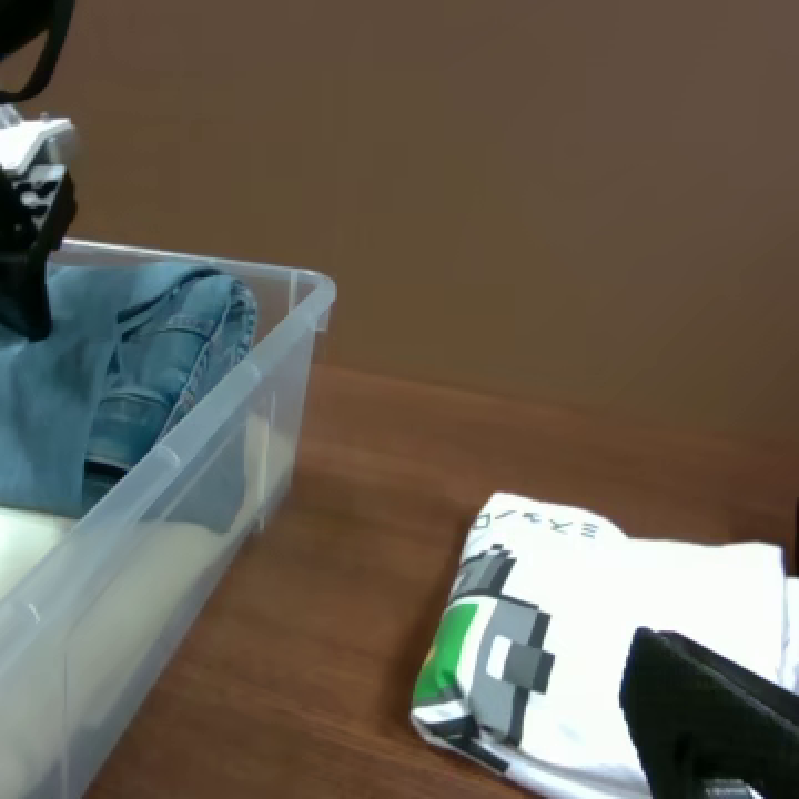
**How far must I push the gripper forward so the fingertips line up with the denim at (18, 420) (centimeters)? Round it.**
Around 25 centimeters.

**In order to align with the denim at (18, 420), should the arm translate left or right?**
Left.

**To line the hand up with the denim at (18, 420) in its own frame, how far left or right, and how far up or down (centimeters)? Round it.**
Left by 14 centimeters, down by 9 centimeters.

